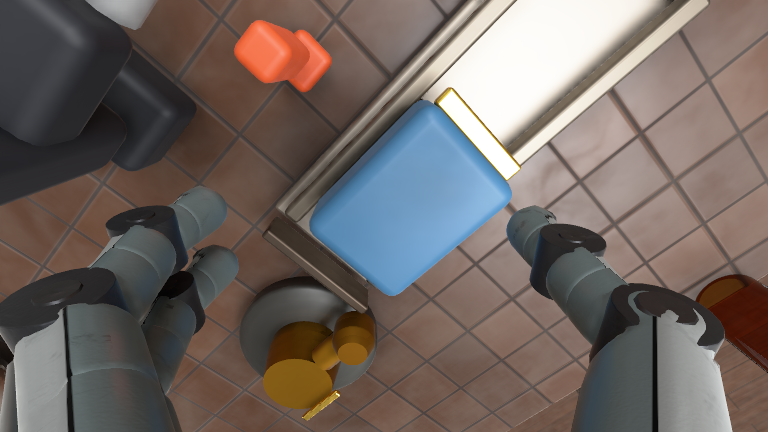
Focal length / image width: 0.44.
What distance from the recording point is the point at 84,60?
118mm

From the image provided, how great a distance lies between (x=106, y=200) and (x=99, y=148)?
12.8cm

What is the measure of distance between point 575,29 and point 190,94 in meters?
0.25

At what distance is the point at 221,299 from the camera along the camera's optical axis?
0.30 metres

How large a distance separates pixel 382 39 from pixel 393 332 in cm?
23.7

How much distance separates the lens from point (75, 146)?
14.7 centimetres

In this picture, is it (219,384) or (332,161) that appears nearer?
(332,161)

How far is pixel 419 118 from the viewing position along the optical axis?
0.17 m

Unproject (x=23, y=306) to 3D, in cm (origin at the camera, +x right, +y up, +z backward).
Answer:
(-6.3, -1.6, -6.1)

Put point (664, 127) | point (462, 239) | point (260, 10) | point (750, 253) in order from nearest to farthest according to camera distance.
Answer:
point (462, 239) < point (260, 10) < point (664, 127) < point (750, 253)

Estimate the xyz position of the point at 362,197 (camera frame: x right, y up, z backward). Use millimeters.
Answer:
(-11, 9, -179)

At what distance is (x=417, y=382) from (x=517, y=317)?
11.6cm

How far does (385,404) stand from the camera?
35.2cm

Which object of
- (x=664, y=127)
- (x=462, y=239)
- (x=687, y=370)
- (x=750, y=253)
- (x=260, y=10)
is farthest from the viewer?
(x=750, y=253)

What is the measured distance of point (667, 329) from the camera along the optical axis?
0.07m

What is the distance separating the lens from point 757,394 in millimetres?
1475

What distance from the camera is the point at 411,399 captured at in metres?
0.35

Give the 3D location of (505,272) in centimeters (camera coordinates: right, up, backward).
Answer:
(10.2, -4.7, -29.2)

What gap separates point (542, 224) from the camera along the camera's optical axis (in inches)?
4.57

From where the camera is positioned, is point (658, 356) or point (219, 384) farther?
point (219, 384)

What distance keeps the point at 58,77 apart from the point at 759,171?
16.29 inches

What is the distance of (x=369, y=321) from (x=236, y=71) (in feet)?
0.63

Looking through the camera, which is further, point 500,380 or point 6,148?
point 500,380
